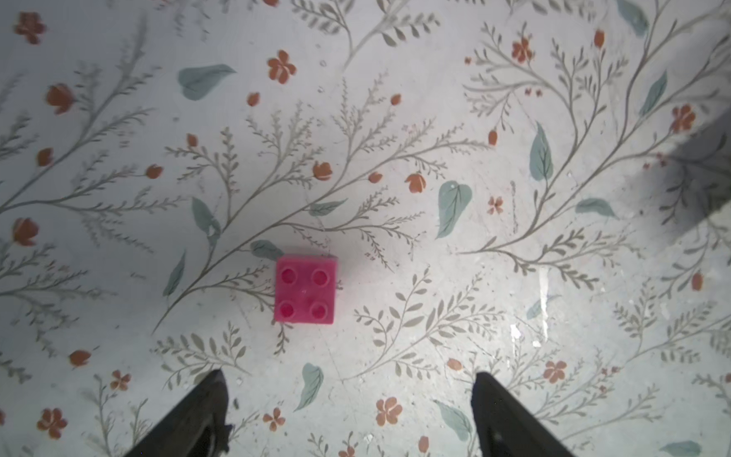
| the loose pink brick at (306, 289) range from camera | 14.5 centimeters |
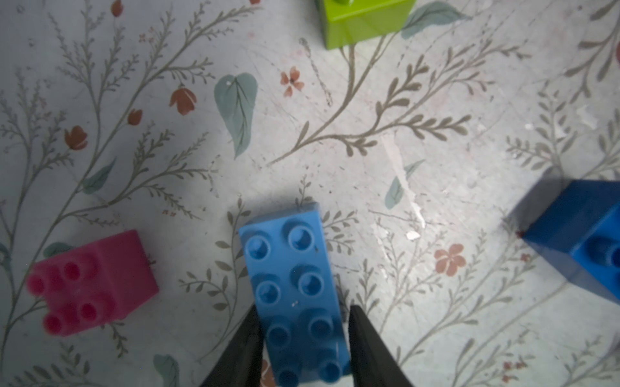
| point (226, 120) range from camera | 9.8 centimeters |
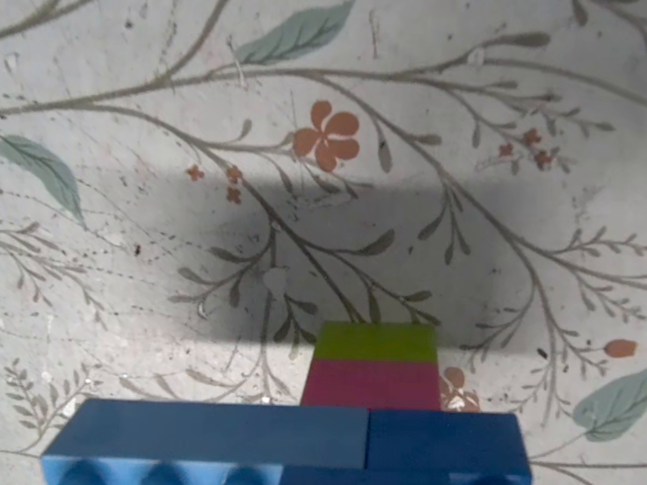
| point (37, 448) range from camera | 19.2 centimeters |
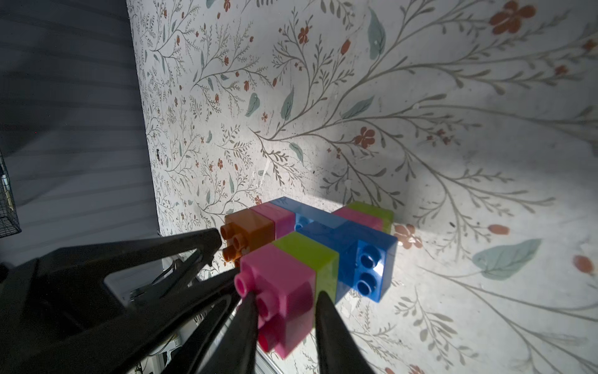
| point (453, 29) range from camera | 12.0 centimeters |
